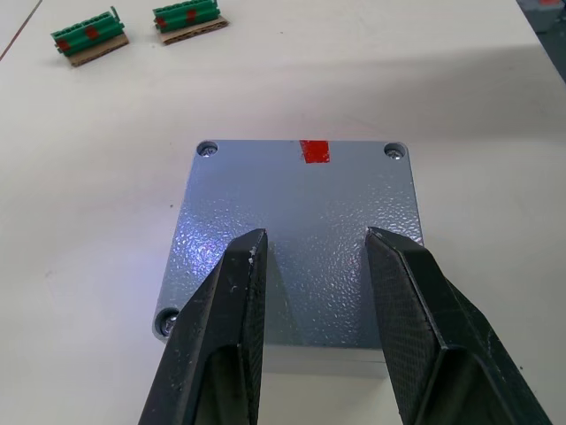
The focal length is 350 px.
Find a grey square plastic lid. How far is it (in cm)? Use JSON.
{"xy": [315, 208], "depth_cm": 11.0}
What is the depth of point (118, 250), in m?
0.170
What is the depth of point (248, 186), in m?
0.116
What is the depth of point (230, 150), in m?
0.125
